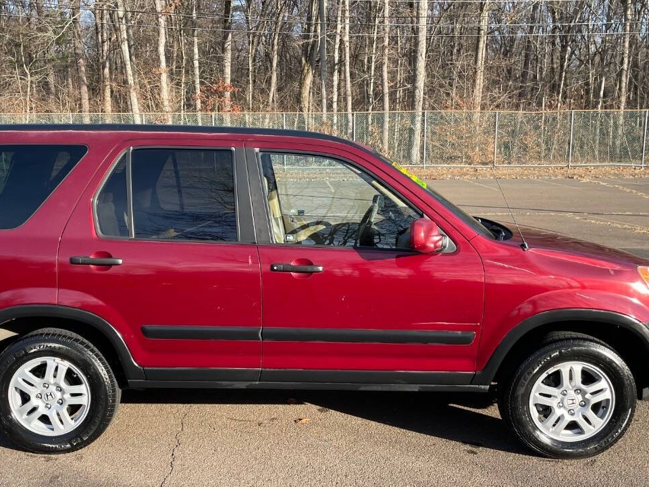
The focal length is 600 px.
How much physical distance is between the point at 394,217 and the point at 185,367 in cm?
150

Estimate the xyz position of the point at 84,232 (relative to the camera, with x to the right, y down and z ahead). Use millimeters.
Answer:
(-1347, -60, 3295)

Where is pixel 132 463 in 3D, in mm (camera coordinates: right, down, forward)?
(-1076, 1226, 3324)

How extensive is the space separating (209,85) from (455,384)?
30.4 meters

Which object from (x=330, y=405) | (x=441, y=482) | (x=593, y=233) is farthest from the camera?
(x=593, y=233)

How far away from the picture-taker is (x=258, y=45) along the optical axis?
40208 millimetres

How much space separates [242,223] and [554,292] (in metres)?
1.75

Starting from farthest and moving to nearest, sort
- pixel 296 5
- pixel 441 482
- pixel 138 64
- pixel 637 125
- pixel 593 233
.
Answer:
pixel 296 5, pixel 138 64, pixel 637 125, pixel 593 233, pixel 441 482

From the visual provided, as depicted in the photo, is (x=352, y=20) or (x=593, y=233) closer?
(x=593, y=233)

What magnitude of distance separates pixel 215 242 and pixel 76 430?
4.45ft

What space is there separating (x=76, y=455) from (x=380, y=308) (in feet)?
6.35

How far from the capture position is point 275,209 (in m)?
3.52

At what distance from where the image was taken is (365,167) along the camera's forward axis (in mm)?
3485

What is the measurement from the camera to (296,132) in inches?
146

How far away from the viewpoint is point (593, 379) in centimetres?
352

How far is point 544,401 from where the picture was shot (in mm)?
3479

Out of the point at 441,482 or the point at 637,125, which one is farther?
the point at 637,125

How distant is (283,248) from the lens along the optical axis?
3.35m

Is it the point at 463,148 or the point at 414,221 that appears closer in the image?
the point at 414,221

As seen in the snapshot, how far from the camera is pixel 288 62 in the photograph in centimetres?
4250

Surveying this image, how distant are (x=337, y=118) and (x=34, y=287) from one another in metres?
21.9

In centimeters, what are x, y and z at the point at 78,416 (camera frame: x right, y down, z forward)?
(-142, 100, 341)

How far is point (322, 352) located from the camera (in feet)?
11.3
